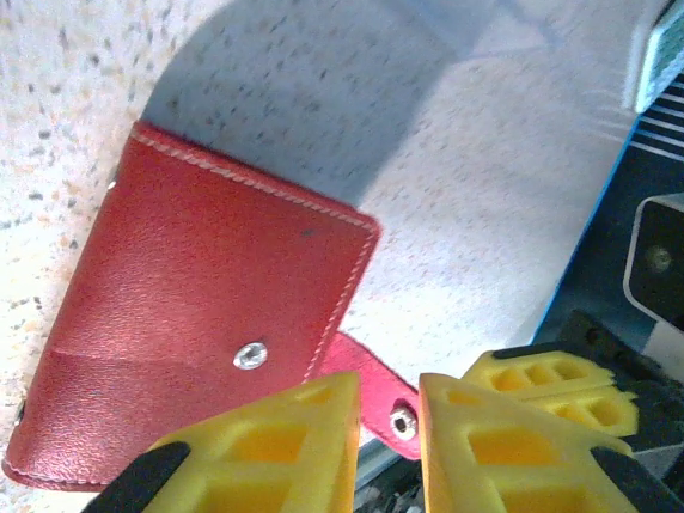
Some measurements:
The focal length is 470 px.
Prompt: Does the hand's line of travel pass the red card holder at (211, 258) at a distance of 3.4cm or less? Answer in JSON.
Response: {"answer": false}

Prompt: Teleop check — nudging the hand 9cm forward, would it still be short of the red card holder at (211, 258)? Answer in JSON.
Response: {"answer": false}

